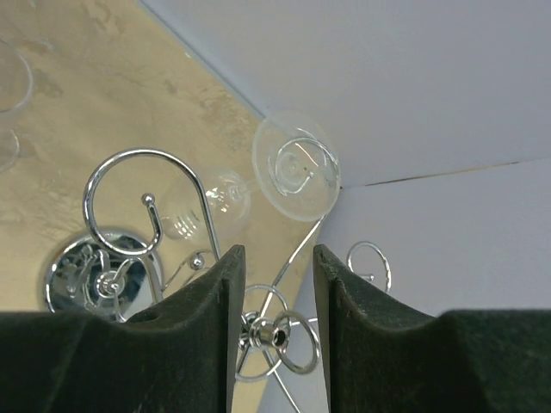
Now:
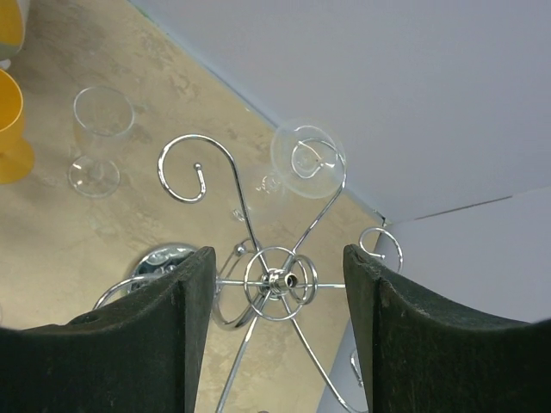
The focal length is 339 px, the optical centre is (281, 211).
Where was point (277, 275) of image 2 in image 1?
[260, 325]
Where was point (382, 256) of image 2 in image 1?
[333, 224]
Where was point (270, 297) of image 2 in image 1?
[251, 349]
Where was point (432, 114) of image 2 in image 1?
[404, 82]
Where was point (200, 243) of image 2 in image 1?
[136, 225]
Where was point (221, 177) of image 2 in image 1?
[159, 142]
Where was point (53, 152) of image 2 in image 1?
out of view
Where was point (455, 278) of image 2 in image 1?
[406, 252]
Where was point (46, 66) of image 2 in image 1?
out of view
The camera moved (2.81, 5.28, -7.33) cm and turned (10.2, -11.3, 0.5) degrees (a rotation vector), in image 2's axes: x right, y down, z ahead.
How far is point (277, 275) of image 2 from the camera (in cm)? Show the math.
Match in image 1: (260, 325)
Lens distortion: small
With the camera's turn undone = (260, 325) rotated by (-10.2, 11.3, -0.5) degrees = (330, 399)
Disparity in y = 399 − 275 = 124 px
Pixels from centre = 399 − 211 = 188 px
Depth = (focal length × move down − pixels from centre × move ahead) / disparity = (339 × 5.28 − 188 × (-7.33)) / 124 = (1789.92 − (-1378.04)) / 124 = 3167.96 / 124 = 25.5 cm
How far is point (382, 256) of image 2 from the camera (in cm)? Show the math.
Match in image 1: (333, 224)
Lens distortion: small
With the camera's turn undone = (333, 224) rotated by (-10.2, 11.3, -0.5) degrees = (407, 287)
Disparity in y = 287 − 256 = 31 px
Pixels from centre = 287 − 211 = 76 px
Depth = (focal length × move down − pixels from centre × move ahead) / disparity = (339 × 5.28 − 76 × (-7.33)) / 31 = (1789.92 − (-557.08)) / 31 = 2347 / 31 = 75.7 cm
